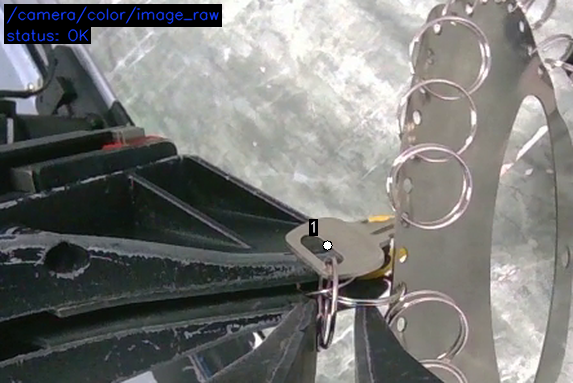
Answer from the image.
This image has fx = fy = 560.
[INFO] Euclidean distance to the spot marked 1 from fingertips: 21 mm
